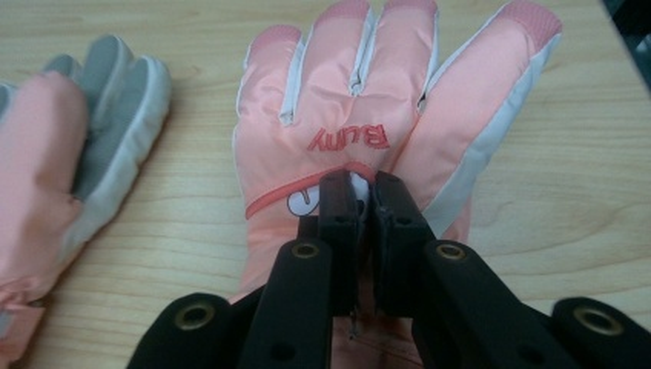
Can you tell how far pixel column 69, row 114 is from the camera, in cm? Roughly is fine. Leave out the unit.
16
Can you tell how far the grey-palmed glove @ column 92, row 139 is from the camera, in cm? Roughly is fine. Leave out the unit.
17
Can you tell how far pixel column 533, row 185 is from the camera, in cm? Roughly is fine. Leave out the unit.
17
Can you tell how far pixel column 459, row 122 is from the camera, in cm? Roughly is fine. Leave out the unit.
11
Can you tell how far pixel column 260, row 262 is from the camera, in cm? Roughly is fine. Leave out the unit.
12
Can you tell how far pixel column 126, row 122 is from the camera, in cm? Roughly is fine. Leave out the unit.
17
